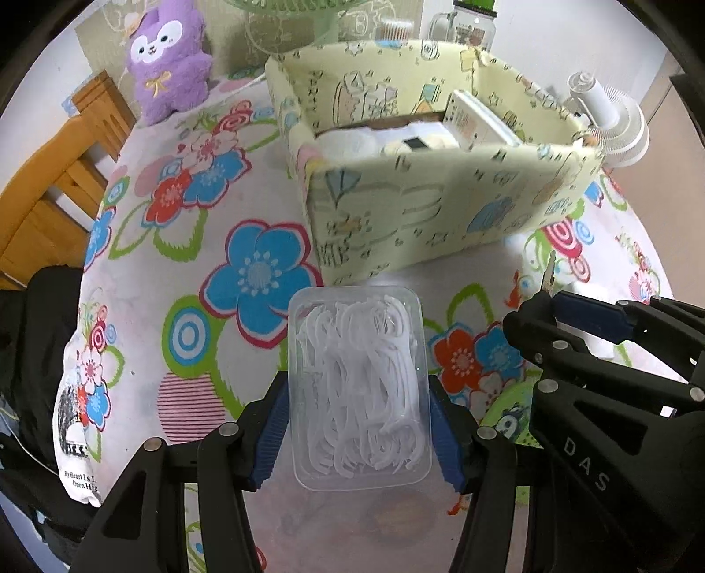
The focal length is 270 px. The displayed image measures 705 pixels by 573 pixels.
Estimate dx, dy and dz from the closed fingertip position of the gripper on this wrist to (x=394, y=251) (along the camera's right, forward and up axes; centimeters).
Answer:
(2.1, 1.1, 6.5)

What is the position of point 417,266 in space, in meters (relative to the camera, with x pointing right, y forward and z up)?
(0.041, 0.175, 0.027)

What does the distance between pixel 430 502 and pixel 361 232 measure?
158 mm

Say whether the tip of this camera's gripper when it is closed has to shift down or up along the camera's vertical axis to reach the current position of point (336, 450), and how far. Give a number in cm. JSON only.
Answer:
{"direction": "down", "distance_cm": 2.2}

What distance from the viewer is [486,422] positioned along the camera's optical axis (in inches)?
5.41

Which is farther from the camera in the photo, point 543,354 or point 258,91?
point 258,91

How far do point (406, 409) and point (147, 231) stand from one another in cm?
25.8

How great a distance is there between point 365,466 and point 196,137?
0.35m

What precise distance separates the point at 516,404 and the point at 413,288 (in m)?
0.10

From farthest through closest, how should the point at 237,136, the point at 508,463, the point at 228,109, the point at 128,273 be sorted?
1. the point at 228,109
2. the point at 237,136
3. the point at 128,273
4. the point at 508,463

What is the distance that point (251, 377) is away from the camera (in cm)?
15.3

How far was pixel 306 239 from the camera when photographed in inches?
7.16

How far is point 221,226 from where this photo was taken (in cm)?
18.7

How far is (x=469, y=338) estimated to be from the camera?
16.1 cm

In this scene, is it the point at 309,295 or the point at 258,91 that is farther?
the point at 258,91

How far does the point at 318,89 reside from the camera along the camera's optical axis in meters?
0.16

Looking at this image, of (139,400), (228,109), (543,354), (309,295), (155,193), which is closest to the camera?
(543,354)

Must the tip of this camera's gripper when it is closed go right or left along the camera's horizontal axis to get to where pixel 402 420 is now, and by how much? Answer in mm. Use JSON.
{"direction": "right", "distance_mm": 20}

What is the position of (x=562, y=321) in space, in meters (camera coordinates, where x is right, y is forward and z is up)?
(0.123, 0.126, -0.008)

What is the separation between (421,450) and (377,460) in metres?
0.02

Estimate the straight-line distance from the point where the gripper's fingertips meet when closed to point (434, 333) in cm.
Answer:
6.1

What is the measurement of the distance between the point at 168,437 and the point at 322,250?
0.533 ft

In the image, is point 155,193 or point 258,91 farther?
point 258,91

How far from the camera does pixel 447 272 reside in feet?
0.57

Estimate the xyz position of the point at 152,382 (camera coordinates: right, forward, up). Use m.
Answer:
(-0.146, 0.149, -0.054)

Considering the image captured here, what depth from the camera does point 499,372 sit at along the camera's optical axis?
15.4 centimetres

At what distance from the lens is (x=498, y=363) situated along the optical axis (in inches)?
6.12
